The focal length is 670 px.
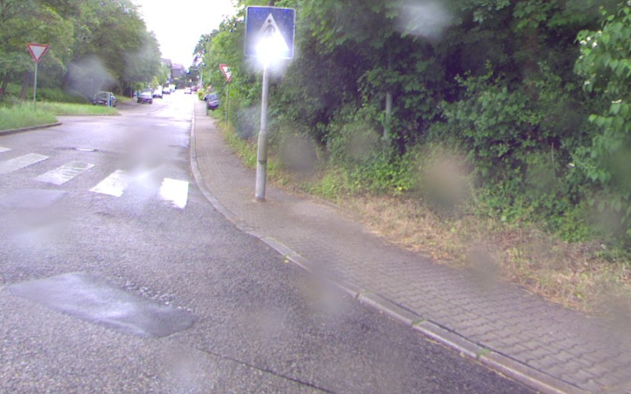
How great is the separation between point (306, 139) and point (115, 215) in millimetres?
5309

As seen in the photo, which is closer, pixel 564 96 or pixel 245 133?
pixel 564 96

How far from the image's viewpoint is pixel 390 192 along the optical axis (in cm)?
1077

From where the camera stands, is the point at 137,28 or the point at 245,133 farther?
the point at 137,28

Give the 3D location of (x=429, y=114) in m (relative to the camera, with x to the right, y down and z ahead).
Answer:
(1.92, -1.32, 11.01)

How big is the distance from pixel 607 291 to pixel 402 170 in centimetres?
490

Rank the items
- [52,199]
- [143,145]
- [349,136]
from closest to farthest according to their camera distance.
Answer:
[52,199] < [349,136] < [143,145]

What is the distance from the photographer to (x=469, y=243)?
324 inches

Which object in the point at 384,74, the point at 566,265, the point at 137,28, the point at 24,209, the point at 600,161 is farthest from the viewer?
the point at 137,28

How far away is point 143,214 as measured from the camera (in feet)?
31.2

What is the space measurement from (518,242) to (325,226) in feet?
9.11

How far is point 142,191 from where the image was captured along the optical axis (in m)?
11.7

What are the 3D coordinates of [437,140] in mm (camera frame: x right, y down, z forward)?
(1879, -834, 10124)

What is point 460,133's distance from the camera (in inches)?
406

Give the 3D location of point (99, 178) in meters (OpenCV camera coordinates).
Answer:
(-3.99, -0.36, 12.85)

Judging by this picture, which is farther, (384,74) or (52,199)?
(384,74)

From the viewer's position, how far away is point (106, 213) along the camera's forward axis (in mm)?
9305

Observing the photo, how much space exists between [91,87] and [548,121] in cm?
7703

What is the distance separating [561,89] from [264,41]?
5099 millimetres

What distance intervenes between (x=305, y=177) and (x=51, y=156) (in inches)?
230

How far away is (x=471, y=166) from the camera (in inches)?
382

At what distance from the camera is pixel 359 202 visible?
34.6 ft

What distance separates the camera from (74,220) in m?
8.50
